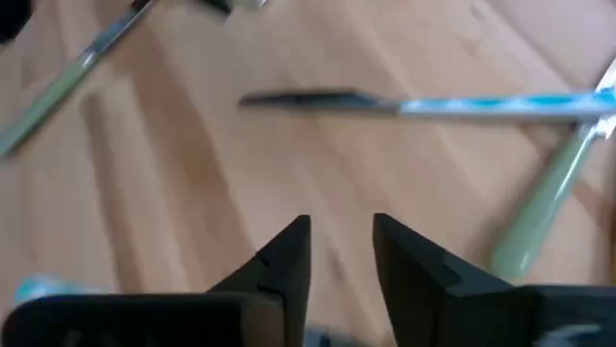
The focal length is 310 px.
Robot, how far forward along the tool axis is the green handle seen at (516, 251) from your fingertips (mm)? Just the number.
49
Relative to the gripper, is the green handle seen at (516, 251) on the left? Reply YES or NO.
NO
